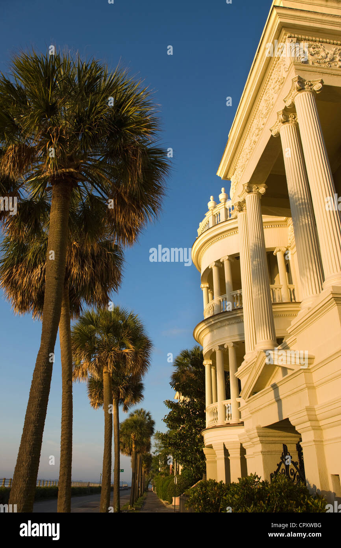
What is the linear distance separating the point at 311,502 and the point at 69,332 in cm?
928

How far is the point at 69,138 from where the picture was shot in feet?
29.9

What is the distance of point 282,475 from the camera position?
721cm

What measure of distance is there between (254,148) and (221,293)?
596 inches

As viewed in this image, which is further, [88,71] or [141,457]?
[141,457]

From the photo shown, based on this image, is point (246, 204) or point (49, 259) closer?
point (49, 259)

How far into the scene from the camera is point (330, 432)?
655 cm

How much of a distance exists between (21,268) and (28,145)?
15.8 feet

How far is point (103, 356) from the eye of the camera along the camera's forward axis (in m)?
21.6

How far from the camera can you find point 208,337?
21.3 m

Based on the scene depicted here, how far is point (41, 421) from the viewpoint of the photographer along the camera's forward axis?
23.8 ft

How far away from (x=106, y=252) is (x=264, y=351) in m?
6.61

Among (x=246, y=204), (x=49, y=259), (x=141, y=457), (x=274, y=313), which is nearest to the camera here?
(x=49, y=259)

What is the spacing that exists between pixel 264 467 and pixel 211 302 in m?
13.5

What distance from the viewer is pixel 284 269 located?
64.9 ft

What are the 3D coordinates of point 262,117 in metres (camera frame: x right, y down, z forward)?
(2.59, -4.42, 11.61)

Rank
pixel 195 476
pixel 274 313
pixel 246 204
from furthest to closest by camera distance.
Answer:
pixel 195 476 > pixel 274 313 > pixel 246 204

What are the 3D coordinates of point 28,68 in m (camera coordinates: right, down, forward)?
(-2.98, -4.31, 8.61)

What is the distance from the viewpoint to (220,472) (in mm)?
18828

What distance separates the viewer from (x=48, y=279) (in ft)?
28.5

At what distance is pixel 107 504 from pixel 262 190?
51.1ft

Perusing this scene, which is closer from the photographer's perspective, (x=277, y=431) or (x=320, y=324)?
(x=320, y=324)
